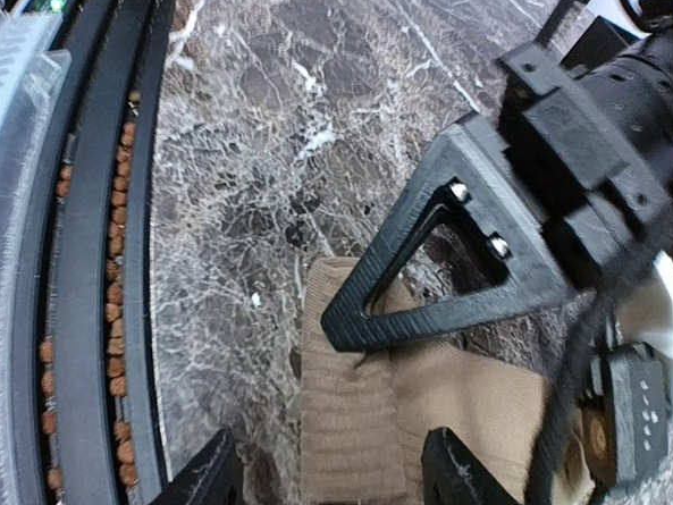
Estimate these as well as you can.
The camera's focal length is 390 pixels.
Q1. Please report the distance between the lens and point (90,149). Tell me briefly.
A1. 154 mm, roughly.

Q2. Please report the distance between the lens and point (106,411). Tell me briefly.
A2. 114 mm, roughly.

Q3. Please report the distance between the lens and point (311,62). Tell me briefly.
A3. 218 mm, roughly.

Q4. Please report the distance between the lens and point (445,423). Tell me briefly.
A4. 142 mm, roughly.

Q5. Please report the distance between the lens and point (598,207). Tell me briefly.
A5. 82 mm, roughly.

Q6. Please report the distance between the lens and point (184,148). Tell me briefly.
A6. 168 mm, roughly.

